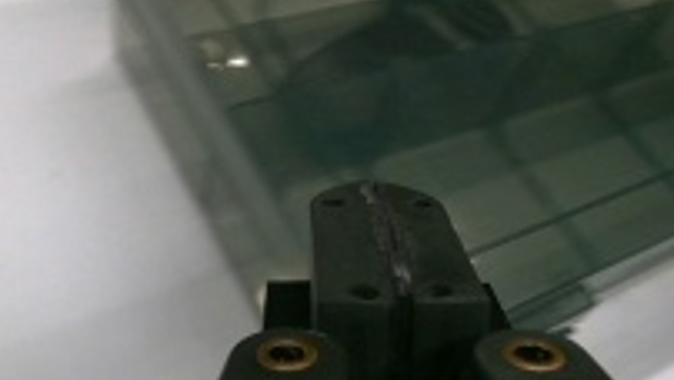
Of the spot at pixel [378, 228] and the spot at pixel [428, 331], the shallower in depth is the spot at pixel [428, 331].
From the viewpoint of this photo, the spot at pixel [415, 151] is 0.21 m away.
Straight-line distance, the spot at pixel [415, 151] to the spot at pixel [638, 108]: 0.09 m.
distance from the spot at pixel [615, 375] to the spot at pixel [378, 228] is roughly 0.12 m
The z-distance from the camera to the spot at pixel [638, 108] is 0.25 m.
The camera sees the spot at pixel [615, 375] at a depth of 0.19 m.
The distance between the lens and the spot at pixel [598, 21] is 0.21 m.
